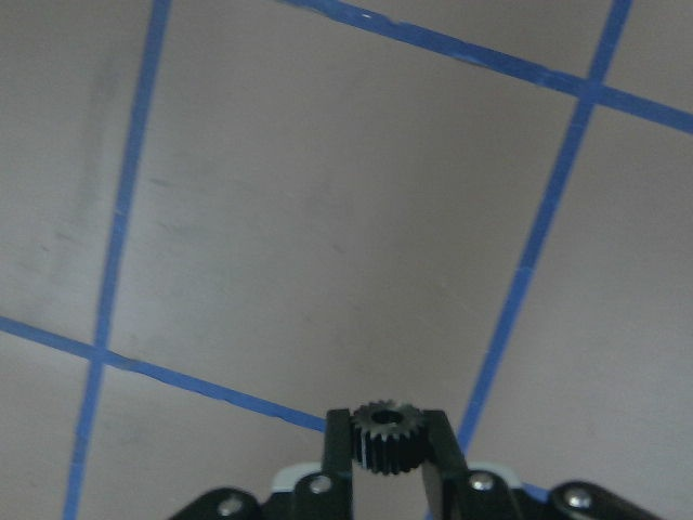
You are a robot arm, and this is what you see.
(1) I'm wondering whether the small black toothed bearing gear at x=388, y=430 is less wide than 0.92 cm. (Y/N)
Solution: N.
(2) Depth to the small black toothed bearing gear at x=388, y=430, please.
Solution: 0.139 m.
